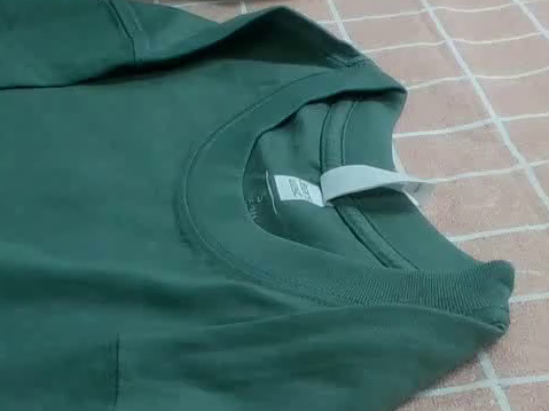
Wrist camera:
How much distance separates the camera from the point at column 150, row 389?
Around 0.336 m.
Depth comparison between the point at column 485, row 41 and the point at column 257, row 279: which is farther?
The point at column 485, row 41 sits farther back.
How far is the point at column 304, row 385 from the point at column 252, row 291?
~0.049 m
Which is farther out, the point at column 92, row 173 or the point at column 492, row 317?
The point at column 92, row 173 is further.
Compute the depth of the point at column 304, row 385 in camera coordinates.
The depth is 0.339 m.
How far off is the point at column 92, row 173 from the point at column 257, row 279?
roughly 0.107 m
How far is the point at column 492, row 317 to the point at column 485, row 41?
Around 0.217 m, point to point.
